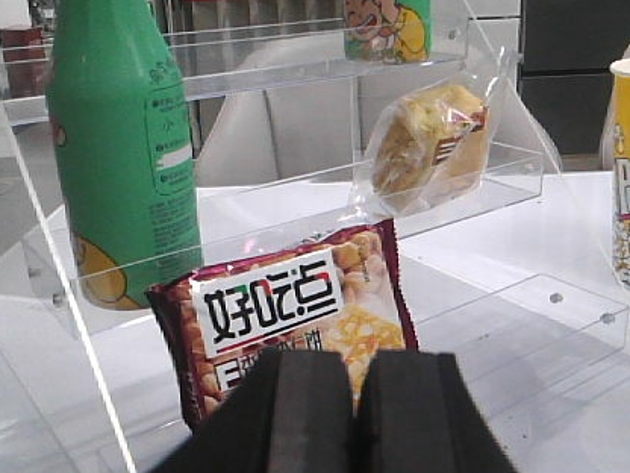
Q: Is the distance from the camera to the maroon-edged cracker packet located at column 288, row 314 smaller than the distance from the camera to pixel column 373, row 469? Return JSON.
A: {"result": false}
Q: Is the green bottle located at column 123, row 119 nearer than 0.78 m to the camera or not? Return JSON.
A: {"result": true}
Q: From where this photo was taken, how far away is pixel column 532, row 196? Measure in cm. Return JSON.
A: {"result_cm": 53.7}
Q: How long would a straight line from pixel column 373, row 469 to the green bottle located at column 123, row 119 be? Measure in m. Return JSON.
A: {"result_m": 0.301}
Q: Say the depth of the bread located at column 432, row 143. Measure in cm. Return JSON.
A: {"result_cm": 46.4}
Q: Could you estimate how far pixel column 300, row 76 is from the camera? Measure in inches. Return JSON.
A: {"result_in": 19.7}
